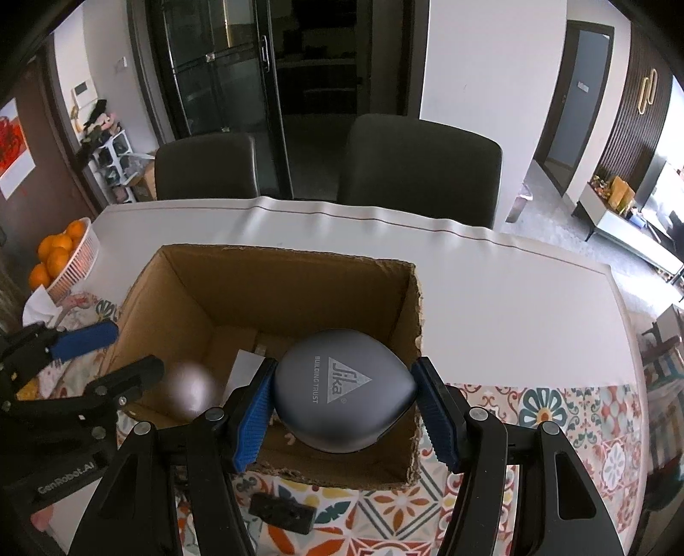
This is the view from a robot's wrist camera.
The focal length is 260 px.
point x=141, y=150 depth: 4.0 feet.
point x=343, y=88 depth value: 7.6 feet.
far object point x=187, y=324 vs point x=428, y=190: Point x=428, y=190.
